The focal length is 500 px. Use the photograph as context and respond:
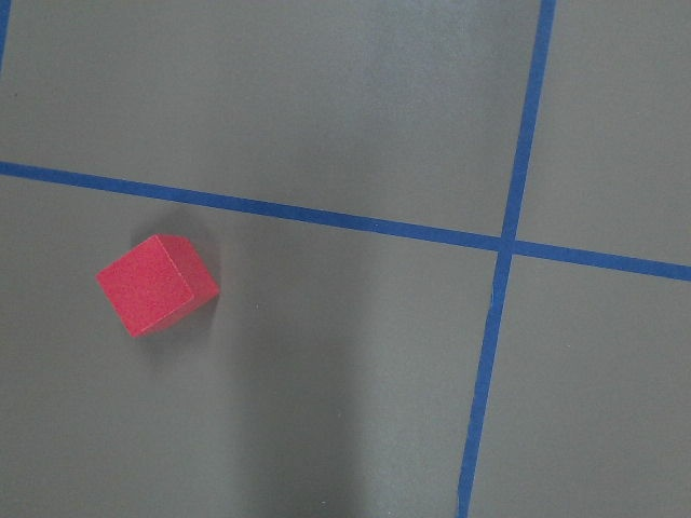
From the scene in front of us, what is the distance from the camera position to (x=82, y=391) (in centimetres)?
38.5

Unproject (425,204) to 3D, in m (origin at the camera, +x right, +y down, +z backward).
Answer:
(0.058, -0.038, -0.360)

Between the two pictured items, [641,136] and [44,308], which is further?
[44,308]

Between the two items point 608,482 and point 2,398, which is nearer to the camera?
point 608,482

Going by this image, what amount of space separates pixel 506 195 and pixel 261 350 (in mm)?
212

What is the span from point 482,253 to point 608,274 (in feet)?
0.292

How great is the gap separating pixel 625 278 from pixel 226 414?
307mm

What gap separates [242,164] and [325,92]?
0.081 m

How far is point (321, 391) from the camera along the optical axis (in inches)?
14.57

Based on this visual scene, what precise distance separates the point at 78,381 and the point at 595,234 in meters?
0.401

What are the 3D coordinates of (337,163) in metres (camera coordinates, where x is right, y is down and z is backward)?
(-0.006, -0.069, -0.364)

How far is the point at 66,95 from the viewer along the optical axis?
1.246 ft

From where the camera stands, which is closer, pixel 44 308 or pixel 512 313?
pixel 512 313

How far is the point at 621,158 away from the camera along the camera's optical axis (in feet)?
1.142

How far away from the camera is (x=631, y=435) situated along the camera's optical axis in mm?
353

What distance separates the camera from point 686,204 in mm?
345

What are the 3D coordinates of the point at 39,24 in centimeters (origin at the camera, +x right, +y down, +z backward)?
(-23.5, -17.9, -38.0)

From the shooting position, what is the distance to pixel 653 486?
0.353m

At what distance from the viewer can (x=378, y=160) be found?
0.362 metres

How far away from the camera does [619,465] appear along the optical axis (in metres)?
0.354

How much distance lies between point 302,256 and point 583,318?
0.206m
